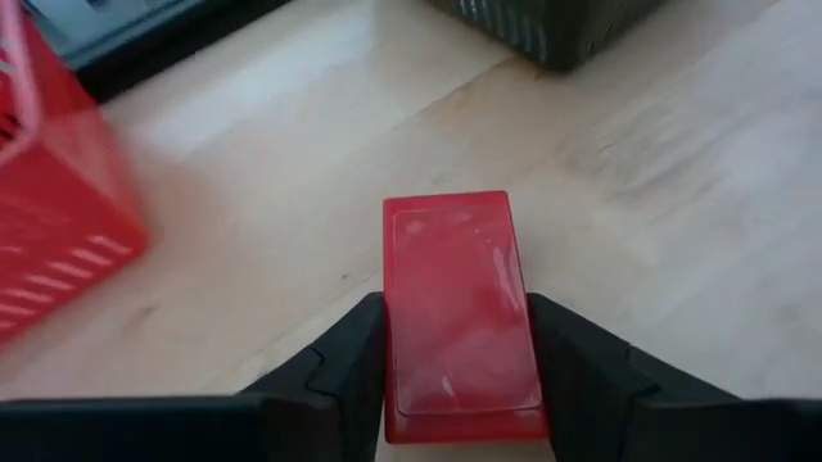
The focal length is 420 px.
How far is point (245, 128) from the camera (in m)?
0.155
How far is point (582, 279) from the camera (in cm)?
10.4
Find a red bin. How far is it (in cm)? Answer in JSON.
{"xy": [72, 230], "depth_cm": 12.7}
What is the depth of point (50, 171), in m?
0.110
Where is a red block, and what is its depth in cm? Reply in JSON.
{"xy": [464, 393], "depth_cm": 8.6}
